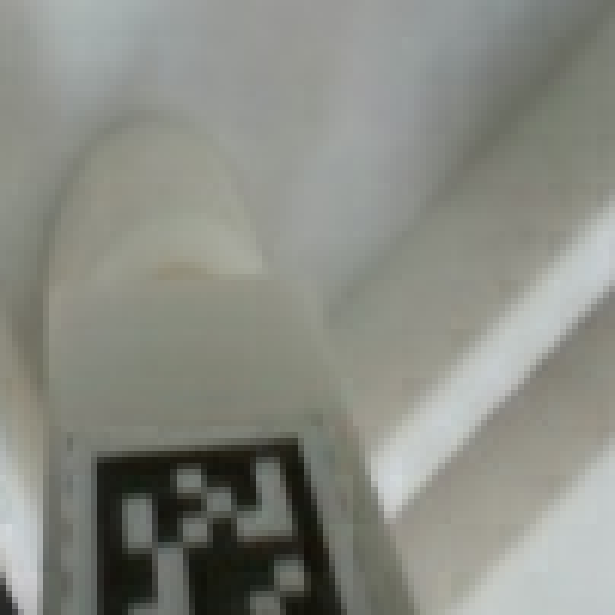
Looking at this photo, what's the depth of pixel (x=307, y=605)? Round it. 7 cm from the camera.
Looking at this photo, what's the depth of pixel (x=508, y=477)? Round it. 15 cm from the camera.
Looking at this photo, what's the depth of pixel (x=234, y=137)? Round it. 15 cm from the camera.
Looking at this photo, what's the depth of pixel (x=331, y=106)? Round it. 15 cm from the camera.
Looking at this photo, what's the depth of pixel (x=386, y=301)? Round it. 16 cm from the camera.
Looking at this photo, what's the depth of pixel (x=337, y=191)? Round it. 15 cm from the camera.
